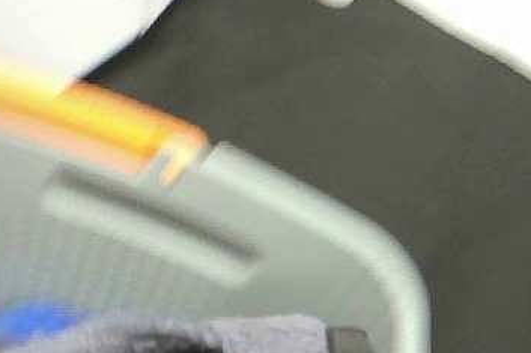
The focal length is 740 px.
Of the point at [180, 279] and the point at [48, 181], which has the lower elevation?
the point at [180, 279]
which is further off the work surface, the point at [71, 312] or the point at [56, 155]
the point at [56, 155]
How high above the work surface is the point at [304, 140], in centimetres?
approx. 0.0 centimeters
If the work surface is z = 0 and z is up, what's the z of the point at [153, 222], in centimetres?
approx. 12.4 centimeters
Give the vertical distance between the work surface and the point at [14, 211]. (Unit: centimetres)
approx. 11.1 centimeters
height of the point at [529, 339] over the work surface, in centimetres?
approx. 0.0 centimeters
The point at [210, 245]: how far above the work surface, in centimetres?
approx. 12.3 centimeters
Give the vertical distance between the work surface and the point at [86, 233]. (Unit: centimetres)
approx. 11.0 centimeters
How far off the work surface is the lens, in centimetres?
approx. 43.9 centimeters
